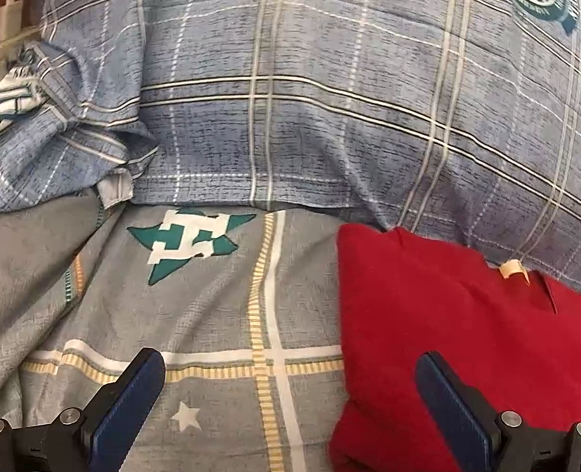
How far is the bed at [214, 447] located from the red garment at [483, 358] (centimeters)?
16.6 cm
I need to know: is the red garment at [483, 358] over 6.7 cm from the camera?
Yes
Find the distance between the big blue plaid pillow at [368, 96] and the camera. I need it in centimeters.
21.7 cm
Can you see whether the crumpled blue plaid cloth at [40, 145] or the bed at [214, 447] is farther from the camera?
The crumpled blue plaid cloth
farther from camera: the spot at pixel [126, 151] than the spot at pixel [270, 283]?
Yes
